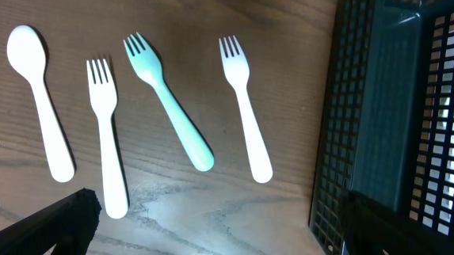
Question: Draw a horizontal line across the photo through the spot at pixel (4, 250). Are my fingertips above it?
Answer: yes

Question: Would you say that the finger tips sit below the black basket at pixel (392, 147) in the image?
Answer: yes

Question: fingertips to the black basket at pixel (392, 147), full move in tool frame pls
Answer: right 7.9 inches, down 3.5 inches, forward 6.7 inches

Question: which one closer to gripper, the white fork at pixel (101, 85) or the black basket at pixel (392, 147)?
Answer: white fork

